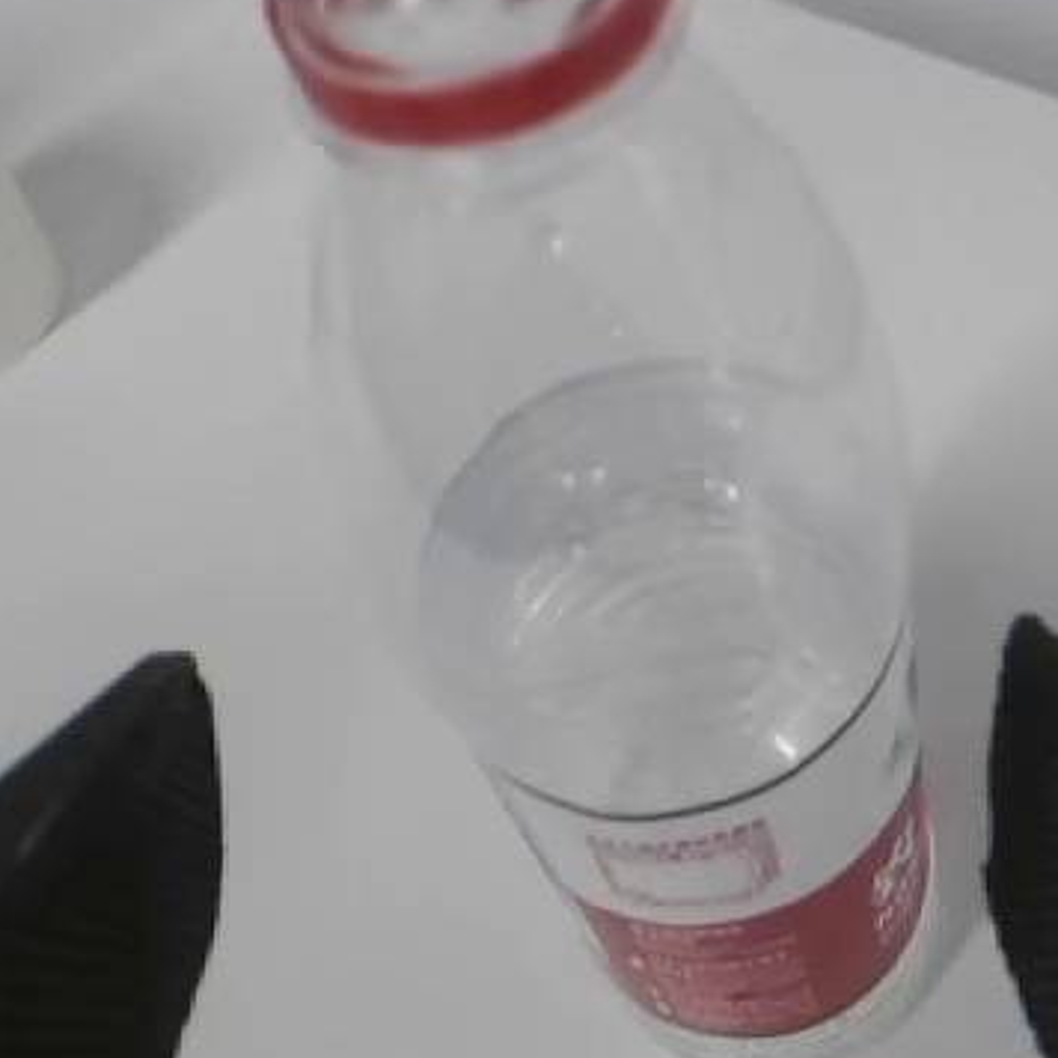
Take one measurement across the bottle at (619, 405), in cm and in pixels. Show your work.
Actual span ≈ 14.0 cm
Edge pixels: (337, 456), (884, 358)
Span in the image = √((884 − 337)² + (456 − 358)²) = 556 px
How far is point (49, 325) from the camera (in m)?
0.420
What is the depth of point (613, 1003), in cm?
27.8
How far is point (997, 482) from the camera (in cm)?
32.9
